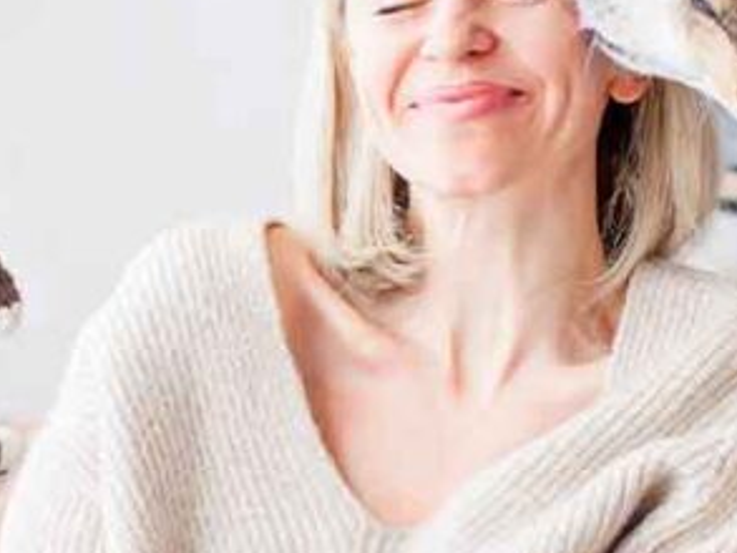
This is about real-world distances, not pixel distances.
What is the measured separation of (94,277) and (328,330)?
3.25ft

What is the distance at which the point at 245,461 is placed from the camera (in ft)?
4.73

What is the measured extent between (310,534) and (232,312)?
0.16 meters

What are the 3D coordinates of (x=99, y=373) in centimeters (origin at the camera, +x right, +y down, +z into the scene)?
(-18, 6, 144)

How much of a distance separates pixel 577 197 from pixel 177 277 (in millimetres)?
280

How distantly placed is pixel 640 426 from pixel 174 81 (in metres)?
1.16

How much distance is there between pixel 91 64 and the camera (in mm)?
2466

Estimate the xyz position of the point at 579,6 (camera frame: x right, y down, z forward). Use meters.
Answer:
(0.13, -0.17, 1.39)

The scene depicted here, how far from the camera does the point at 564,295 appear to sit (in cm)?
154

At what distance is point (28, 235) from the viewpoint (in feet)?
8.11

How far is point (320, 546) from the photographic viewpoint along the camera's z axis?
143 cm

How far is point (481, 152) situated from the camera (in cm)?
145

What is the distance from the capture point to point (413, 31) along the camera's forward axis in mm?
1447

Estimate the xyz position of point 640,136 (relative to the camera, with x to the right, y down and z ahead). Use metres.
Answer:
(0.19, -0.10, 1.58)

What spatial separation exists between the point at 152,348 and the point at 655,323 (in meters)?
0.33

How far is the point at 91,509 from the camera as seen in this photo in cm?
141

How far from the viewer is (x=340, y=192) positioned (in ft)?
5.23
